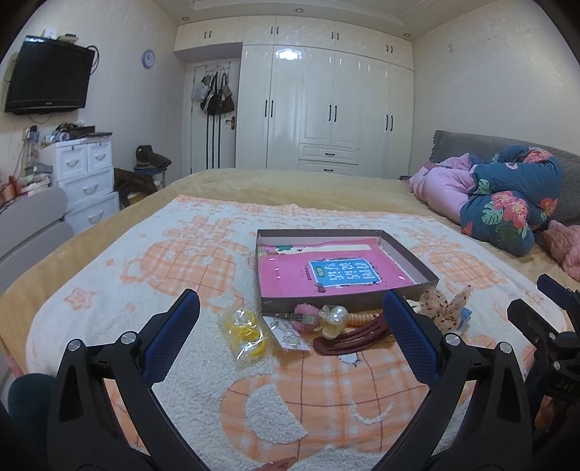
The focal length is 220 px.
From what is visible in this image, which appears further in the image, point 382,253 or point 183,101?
point 183,101

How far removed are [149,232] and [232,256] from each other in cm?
24.7

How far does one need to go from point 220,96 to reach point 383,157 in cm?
245.5

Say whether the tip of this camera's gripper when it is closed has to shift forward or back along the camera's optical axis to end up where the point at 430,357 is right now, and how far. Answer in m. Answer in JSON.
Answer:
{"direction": "back", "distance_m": 0.073}

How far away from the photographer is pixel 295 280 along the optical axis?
37.1 cm

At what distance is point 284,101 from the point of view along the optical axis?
7.992ft

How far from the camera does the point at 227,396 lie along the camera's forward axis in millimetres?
165

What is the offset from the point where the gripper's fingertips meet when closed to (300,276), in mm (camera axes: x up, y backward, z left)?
(-45, -253, -18)

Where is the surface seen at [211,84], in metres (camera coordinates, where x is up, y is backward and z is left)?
(2.179, -2.660, 1.167)

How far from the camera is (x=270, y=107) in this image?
2.460 m

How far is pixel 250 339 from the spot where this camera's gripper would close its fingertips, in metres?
0.136

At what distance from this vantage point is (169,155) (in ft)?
8.774

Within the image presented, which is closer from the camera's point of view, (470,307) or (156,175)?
(470,307)

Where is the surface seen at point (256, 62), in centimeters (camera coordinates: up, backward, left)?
(211.5, -220.7, 42.6)

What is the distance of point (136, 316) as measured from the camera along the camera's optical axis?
0.238 meters

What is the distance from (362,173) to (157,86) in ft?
9.528

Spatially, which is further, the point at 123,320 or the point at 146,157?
the point at 146,157

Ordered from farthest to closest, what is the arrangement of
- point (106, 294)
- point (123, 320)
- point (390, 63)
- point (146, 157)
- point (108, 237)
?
1. point (390, 63)
2. point (146, 157)
3. point (108, 237)
4. point (106, 294)
5. point (123, 320)

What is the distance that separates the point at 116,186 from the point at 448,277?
189.4 centimetres

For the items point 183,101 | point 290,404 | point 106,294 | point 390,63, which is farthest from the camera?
point 183,101

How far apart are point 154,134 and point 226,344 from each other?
9.367 feet

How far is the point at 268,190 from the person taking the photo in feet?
3.351

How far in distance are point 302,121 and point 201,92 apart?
164.5cm

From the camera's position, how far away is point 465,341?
0.218 m

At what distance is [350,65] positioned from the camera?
7.343 ft

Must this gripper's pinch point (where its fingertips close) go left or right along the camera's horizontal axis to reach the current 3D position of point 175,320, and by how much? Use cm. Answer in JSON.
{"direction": "left", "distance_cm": 4.7}

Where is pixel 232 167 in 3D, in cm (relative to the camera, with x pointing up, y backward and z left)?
(94.6, -317.0, 85.5)
